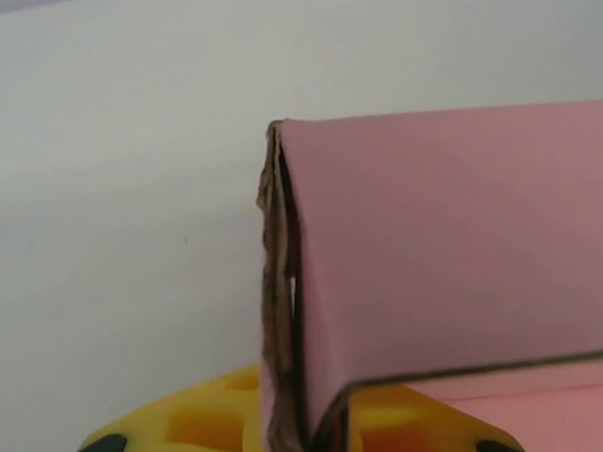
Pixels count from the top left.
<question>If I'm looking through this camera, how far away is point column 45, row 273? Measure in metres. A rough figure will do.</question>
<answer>0.23 m.</answer>
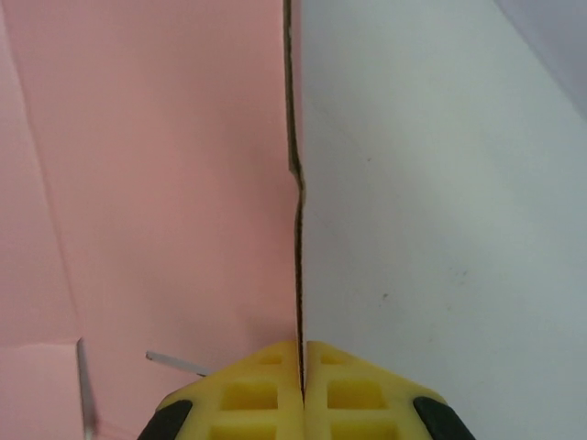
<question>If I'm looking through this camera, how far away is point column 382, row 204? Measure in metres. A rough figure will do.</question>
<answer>0.25 m.</answer>
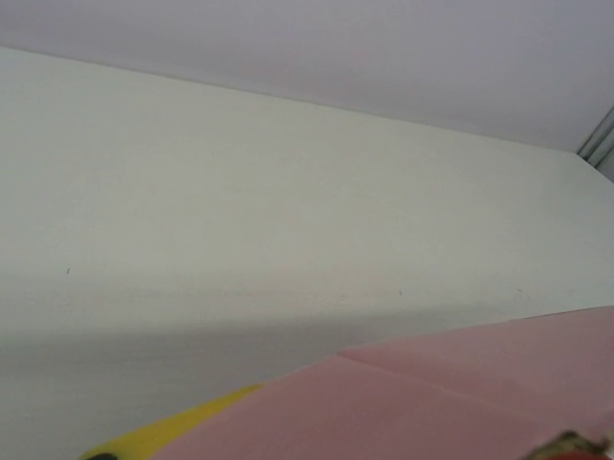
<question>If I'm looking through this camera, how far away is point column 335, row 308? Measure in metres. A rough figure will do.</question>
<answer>0.26 m.</answer>
